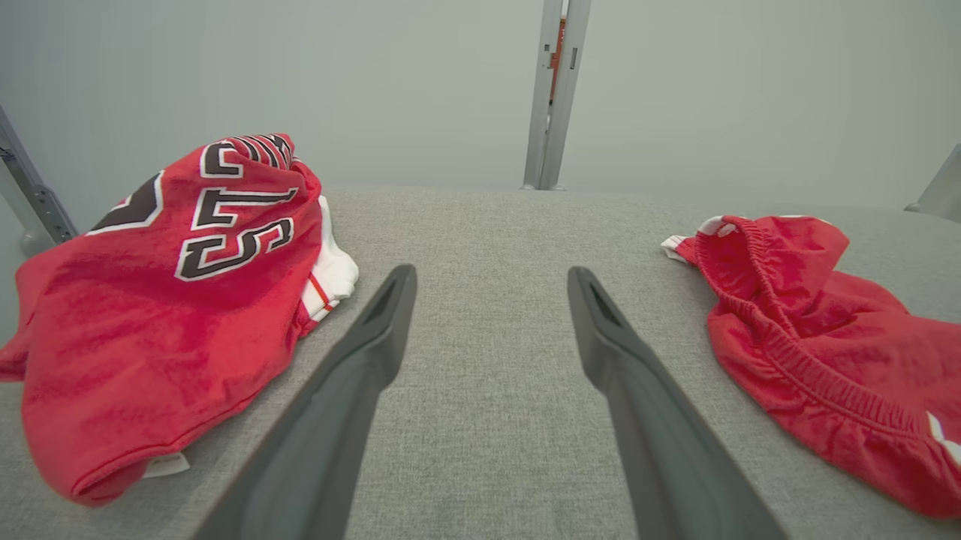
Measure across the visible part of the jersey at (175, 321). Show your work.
Real size ≈ 11.8 cm
Edges: (105, 215), (237, 413)
Size in pixels = √((237 − 105)² + (413 − 215)²) = 238 px
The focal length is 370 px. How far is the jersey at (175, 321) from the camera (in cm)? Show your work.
Depth = focal length × real size / size in pixels = 370 × 11.8 / 238 = 18.3 cm
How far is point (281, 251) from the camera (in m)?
0.231
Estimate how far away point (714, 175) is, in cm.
77.2
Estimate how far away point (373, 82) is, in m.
0.638
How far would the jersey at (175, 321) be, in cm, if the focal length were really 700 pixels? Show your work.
Depth = focal length × real size / size in pixels = 700 × 11.8 / 238 = 34.7 cm
